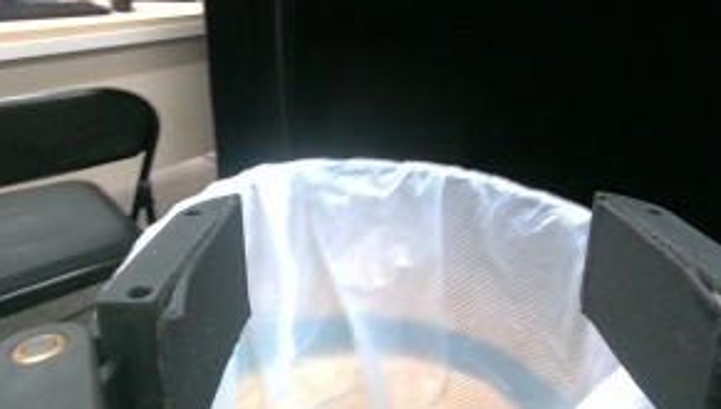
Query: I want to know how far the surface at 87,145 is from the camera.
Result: Roughly 37.7 in.
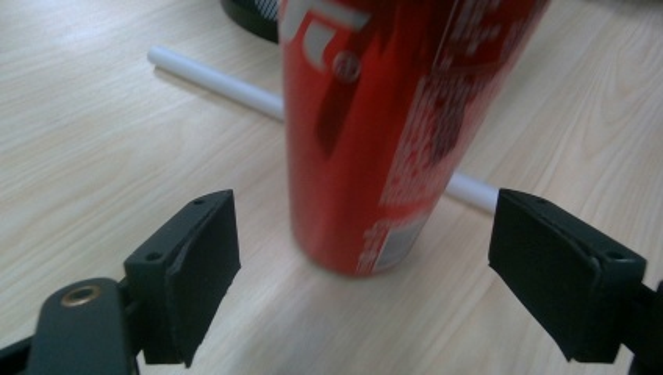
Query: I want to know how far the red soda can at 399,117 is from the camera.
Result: Roughly 2.9 in.
